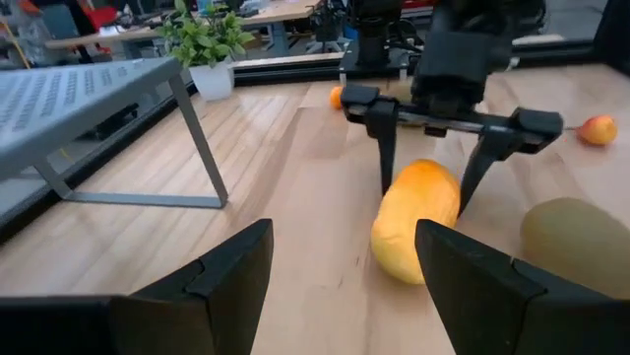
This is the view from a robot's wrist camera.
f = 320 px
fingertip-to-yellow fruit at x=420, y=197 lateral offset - 2.7 in to the right
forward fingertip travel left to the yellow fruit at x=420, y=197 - 5.2 in
